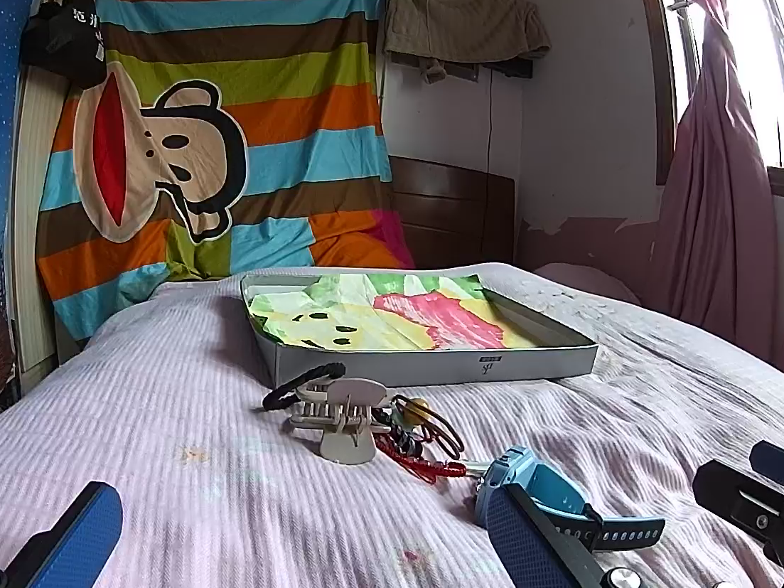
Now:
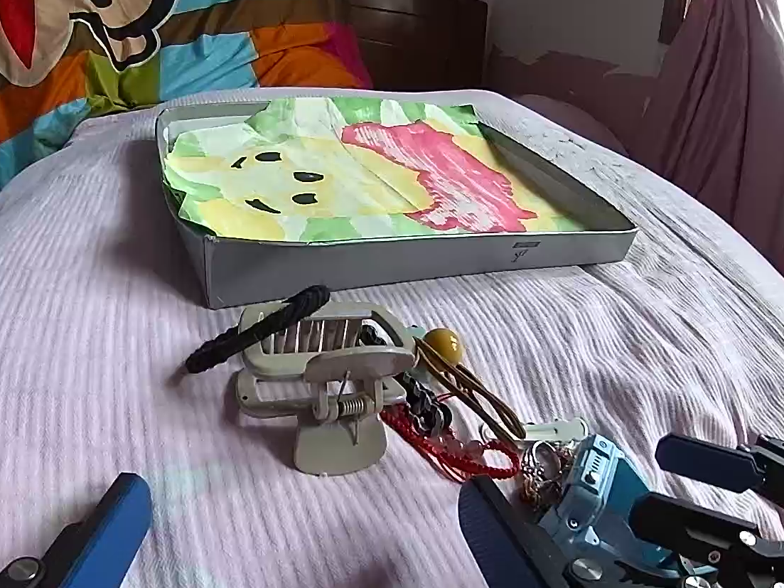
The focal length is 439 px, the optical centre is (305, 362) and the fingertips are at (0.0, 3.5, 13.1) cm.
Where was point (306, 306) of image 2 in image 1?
[332, 372]
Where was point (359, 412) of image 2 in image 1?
[357, 423]
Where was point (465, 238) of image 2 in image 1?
[443, 353]
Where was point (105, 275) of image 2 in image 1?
[213, 362]
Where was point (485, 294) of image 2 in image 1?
[459, 393]
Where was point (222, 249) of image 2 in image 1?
[286, 352]
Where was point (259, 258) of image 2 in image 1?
[308, 357]
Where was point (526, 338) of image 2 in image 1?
[486, 415]
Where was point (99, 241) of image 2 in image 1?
[207, 346]
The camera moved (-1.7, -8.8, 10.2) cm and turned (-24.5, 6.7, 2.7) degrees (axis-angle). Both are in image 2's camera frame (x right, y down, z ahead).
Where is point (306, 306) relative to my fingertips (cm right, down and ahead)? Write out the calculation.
Same point in image 1: (332, 372)
Lens distortion: small
With the camera's turn undone = (332, 372) rotated by (24.5, -6.7, -2.7) degrees = (276, 174)
Disparity in y = 174 - 306 = -132 px
Pixels from centre = 174 - 362 = -188 px
Depth = (focal length × move down - pixels from centre × move ahead) / disparity = (439 × (-8.8) - (-188) × 10.2) / (-132) = (-3863.2 - (-1917.6)) / (-132) = -1945.6 / (-132) = 14.7 cm
Right of the camera = (x - centre x) × depth / focal length = (306 - 305) × 14.7 / 439 = 0.0 cm
Down from the camera = (y - centre y) × depth / focal length = (306 - 362) × 14.7 / 439 = -1.9 cm
From the fingertips = (right, down, depth) - fingertips = (0.0, -1.9, 14.7) - (0.0, 3.5, 13.1) = (0.0, -5.4, 1.6) cm
Is that point where the fingertips would close? no
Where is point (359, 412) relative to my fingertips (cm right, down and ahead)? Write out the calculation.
Same point in image 1: (357, 423)
Lens distortion: small
With the camera's turn undone = (357, 423) rotated by (24.5, -6.7, -2.7) degrees = (304, 230)
Disparity in y = 230 - 412 = -182 px
Pixels from centre = 230 - 362 = -132 px
Depth = (focal length × move down - pixels from centre × move ahead) / disparity = (439 × (-8.8) - (-132) × 10.2) / (-182) = (-3863.2 - (-1346.4)) / (-182) = -2516.8 / (-182) = 13.8 cm
Right of the camera = (x - centre x) × depth / focal length = (359 - 305) × 13.8 / 439 = 1.7 cm
Down from the camera = (y - centre y) × depth / focal length = (412 - 362) × 13.8 / 439 = 1.6 cm
From the fingertips = (right, down, depth) - fingertips = (1.7, 1.6, 13.8) - (0.0, 3.5, 13.1) = (1.7, -1.9, 0.7) cm
Is that point where the fingertips would close? maybe
